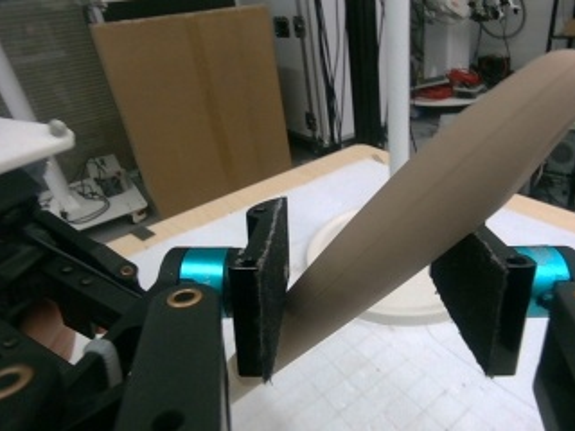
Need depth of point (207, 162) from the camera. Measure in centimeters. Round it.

Its depth is about 188 centimeters.

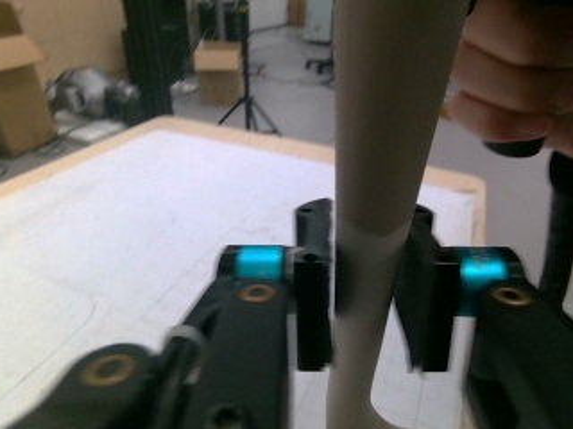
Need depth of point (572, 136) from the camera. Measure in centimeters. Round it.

Its depth is about 15 centimeters.

